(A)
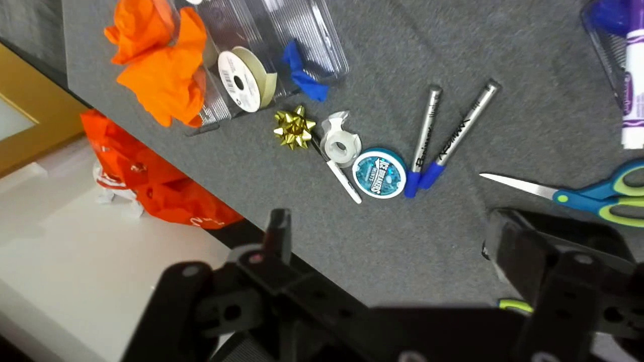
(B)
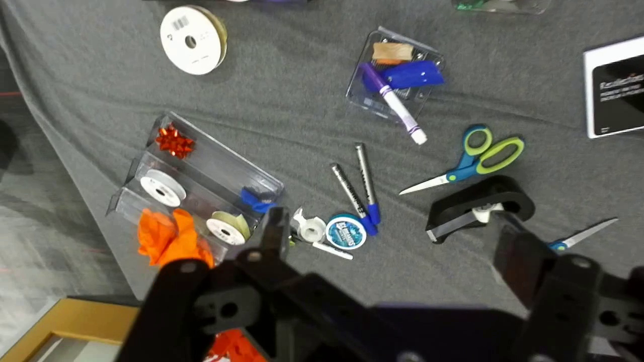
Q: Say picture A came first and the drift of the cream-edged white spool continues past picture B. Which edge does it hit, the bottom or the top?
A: the bottom
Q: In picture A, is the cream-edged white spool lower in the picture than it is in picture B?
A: no
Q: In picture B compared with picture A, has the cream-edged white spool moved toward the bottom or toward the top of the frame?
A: toward the bottom
